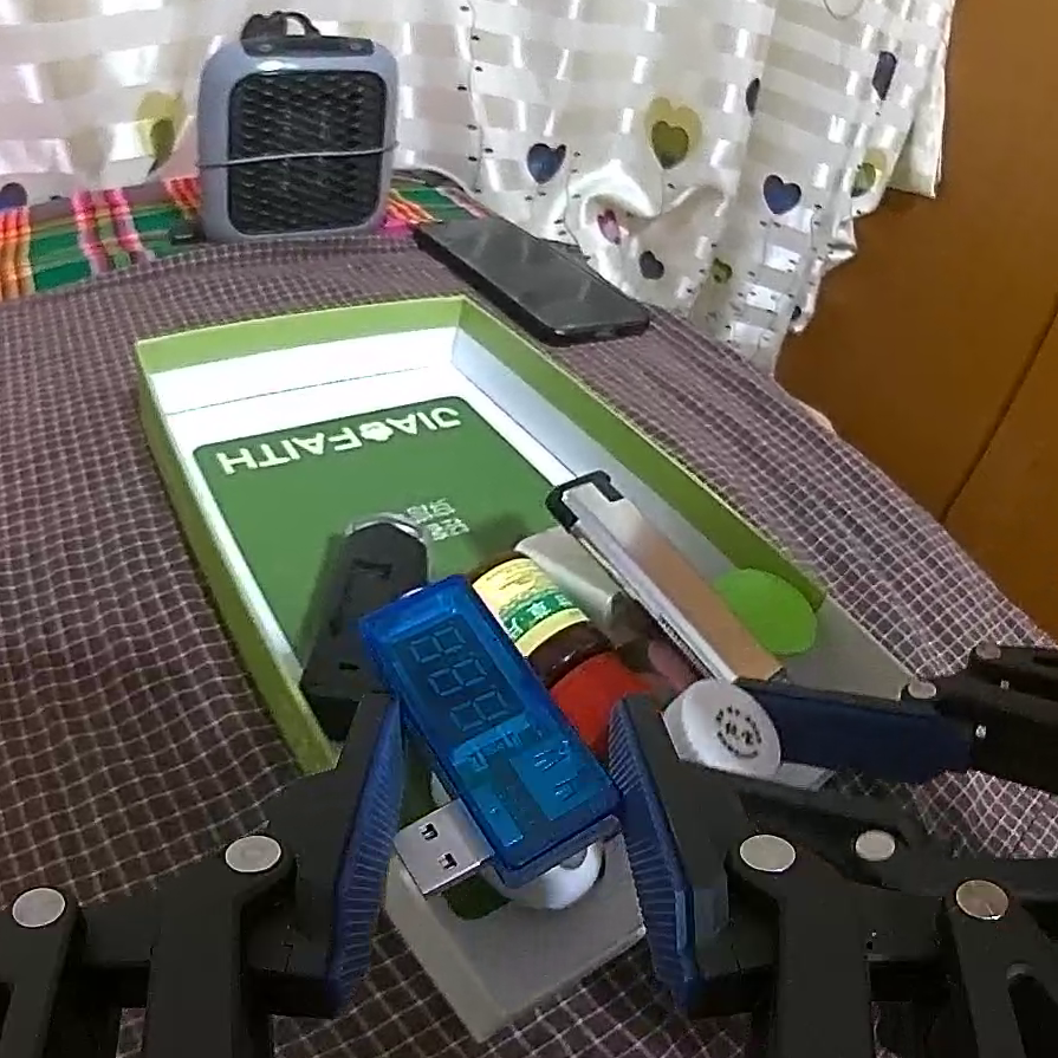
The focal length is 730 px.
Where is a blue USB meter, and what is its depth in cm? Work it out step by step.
Location: (486, 711)
Opposite edges: (429, 761), (547, 692)
Size in the image = √((547 - 429)² + (761 - 692)²) = 137 px
Actual size ≈ 2.3 cm
Depth = focal length × actual size / size in the image = 730 × 2.3 / 137 = 12.3 cm
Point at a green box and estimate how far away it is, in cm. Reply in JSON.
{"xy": [629, 433], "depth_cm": 25.0}
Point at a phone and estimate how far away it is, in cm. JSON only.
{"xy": [532, 281], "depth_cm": 40.1}
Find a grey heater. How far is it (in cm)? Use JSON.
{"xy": [297, 142], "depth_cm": 35.7}
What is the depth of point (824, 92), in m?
0.658
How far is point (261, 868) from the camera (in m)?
0.073
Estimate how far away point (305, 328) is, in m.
0.272
